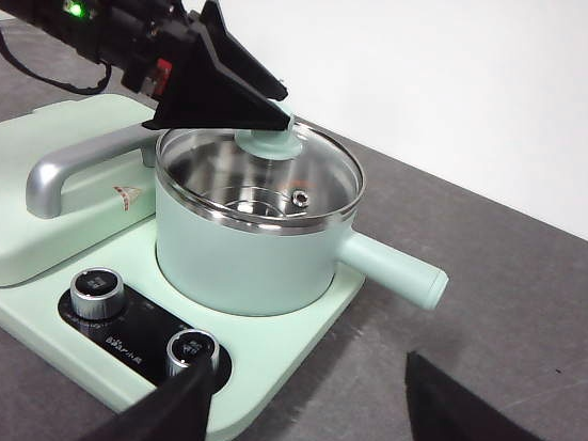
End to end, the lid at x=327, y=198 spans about 16 centimetres.
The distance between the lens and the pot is 32 centimetres.
